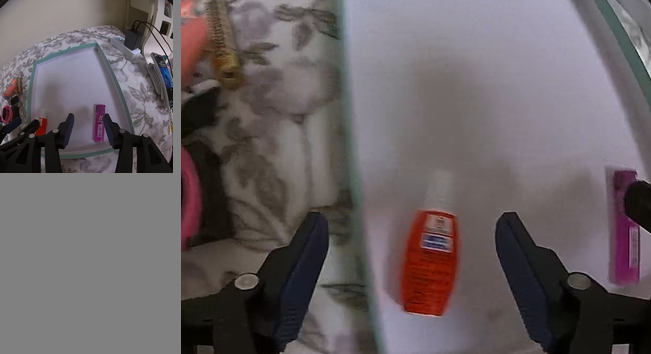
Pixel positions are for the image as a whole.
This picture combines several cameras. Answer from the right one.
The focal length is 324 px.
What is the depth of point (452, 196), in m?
0.180
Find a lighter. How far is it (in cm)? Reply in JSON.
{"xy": [625, 231], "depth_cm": 17.2}
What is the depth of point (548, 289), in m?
0.073
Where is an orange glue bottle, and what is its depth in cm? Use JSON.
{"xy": [429, 257], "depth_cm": 14.5}
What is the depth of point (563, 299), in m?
0.070
